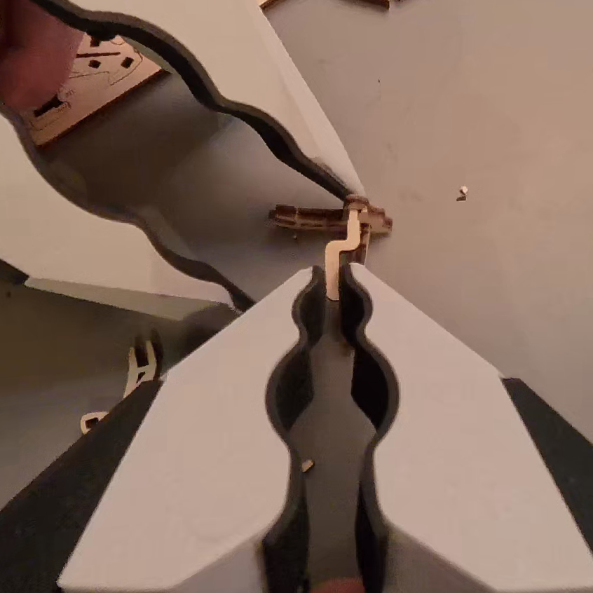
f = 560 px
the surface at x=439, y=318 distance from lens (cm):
15.7
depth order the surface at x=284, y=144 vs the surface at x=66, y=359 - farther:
surface at x=66, y=359
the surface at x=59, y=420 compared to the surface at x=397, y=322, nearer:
surface at x=397, y=322
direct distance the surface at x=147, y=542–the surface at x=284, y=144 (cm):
9.9
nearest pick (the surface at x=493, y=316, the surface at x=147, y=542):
surface at x=147, y=542
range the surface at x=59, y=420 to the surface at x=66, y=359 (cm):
1.8
